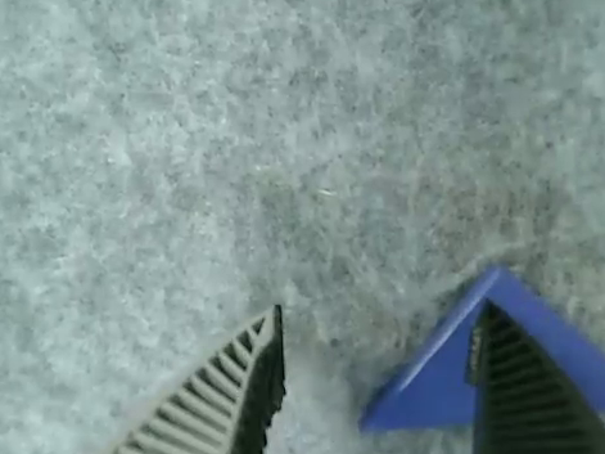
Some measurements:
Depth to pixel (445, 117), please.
134mm
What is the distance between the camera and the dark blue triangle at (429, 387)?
126mm
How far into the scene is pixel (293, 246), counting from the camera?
134mm
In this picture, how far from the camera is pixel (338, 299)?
134mm
